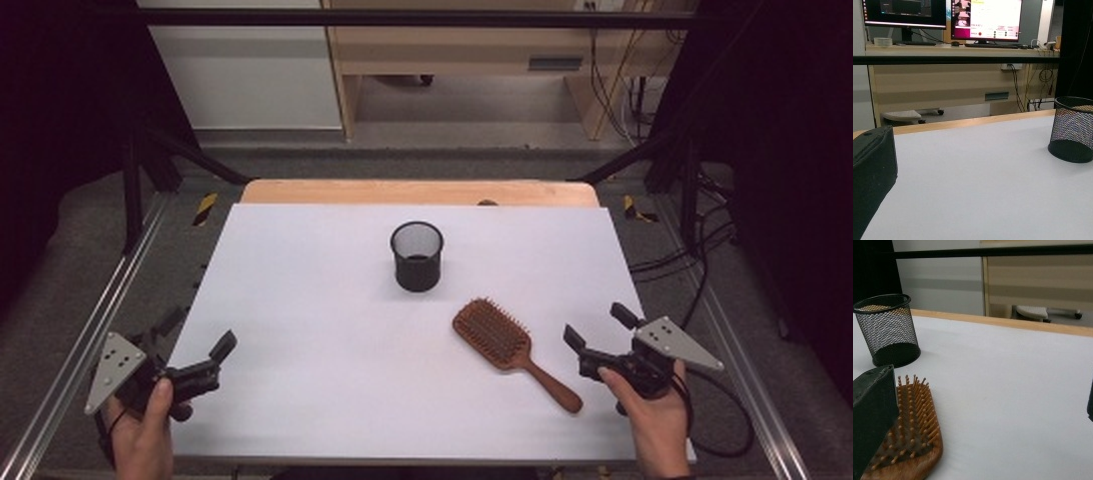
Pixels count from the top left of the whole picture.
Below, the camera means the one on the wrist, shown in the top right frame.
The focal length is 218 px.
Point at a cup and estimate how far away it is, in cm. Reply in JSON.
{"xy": [1078, 129], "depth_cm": 36.2}
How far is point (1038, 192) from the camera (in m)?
0.304
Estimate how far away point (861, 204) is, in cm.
6.6
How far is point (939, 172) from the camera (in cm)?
33.8
